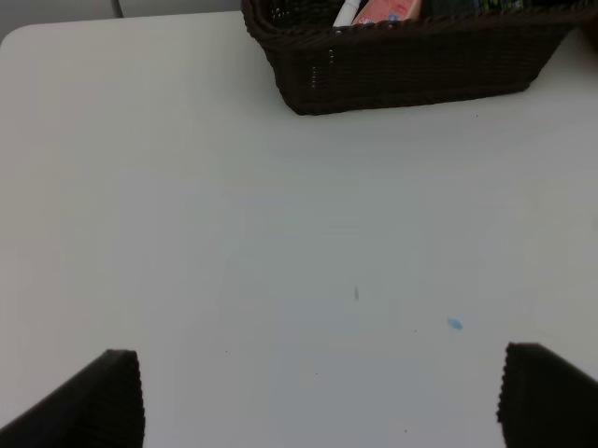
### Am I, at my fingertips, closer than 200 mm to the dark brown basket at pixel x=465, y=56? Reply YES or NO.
NO

